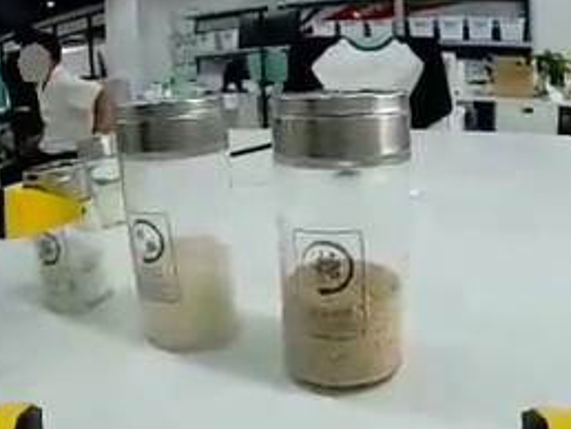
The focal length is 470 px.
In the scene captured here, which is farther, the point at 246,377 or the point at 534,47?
the point at 534,47

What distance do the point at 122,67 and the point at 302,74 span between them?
4934 millimetres

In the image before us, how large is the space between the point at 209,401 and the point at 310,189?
99 millimetres

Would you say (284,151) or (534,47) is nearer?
(284,151)

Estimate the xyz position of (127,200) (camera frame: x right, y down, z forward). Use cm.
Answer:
(-7.4, -0.7, 20.8)

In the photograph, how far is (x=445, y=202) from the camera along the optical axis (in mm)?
454

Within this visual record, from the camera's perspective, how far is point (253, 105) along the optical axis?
4.373 metres

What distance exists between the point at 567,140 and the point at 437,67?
47.8cm

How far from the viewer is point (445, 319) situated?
23.8cm

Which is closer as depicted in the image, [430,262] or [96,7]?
[430,262]

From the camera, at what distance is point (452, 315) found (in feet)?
0.792

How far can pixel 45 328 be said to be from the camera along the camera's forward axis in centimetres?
24.2

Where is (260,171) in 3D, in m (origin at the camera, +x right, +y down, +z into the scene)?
(-0.036, -0.061, 0.655)

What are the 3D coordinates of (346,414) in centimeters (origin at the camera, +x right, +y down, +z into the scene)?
(2.4, 8.0, 17.3)

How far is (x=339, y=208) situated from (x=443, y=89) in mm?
1196

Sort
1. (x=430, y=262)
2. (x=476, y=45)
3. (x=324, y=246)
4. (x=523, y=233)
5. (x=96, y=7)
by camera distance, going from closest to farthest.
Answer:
(x=324, y=246), (x=430, y=262), (x=523, y=233), (x=476, y=45), (x=96, y=7)

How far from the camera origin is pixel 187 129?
19.6 cm

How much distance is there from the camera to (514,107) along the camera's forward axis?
2442 millimetres

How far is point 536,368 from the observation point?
0.608 feet

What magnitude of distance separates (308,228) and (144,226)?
80 mm

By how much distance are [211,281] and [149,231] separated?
38mm

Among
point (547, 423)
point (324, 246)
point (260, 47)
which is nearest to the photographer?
point (547, 423)

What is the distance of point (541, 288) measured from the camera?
0.853 feet
